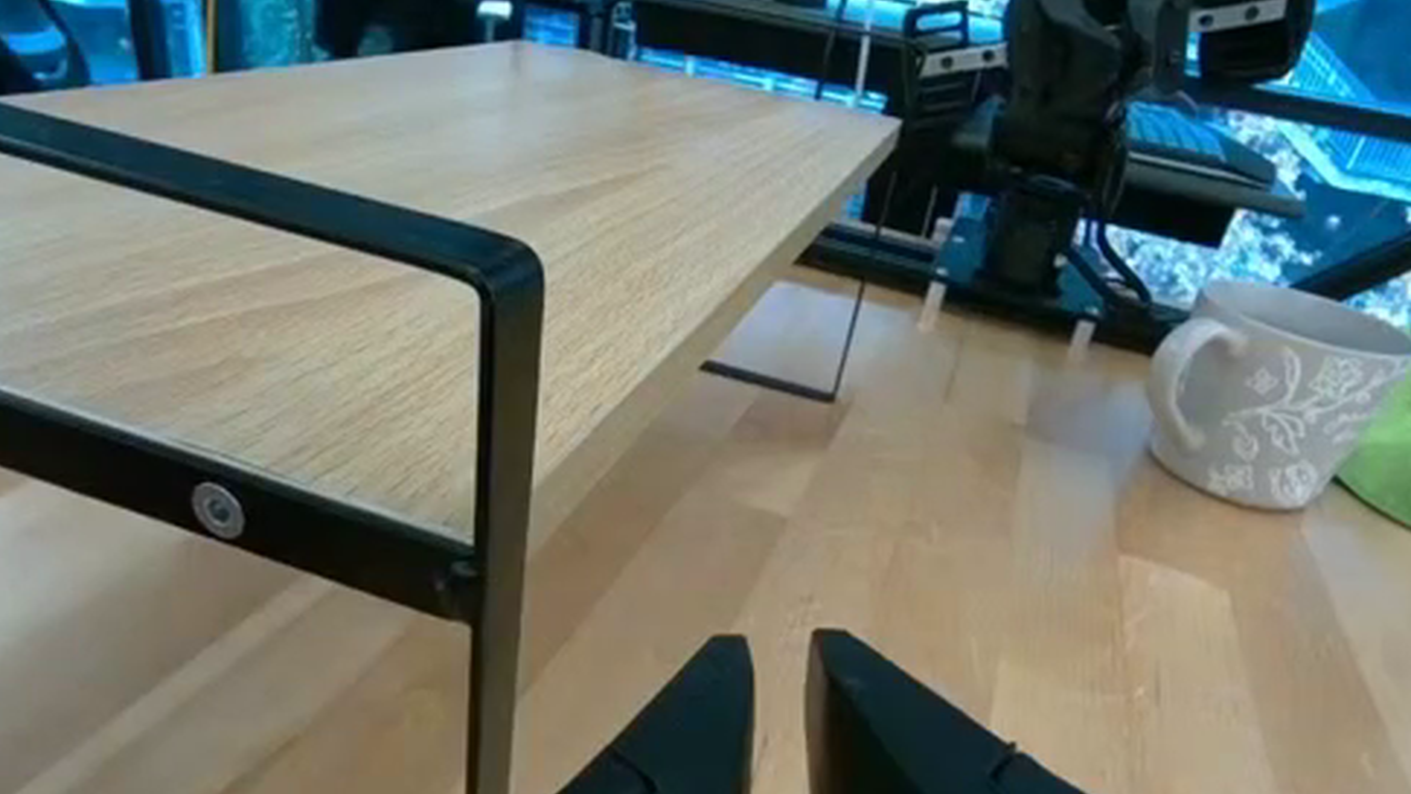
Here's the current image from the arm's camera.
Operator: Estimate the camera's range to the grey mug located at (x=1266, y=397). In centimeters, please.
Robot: 47 cm
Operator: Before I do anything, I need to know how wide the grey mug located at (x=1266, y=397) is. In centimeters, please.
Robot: 11 cm
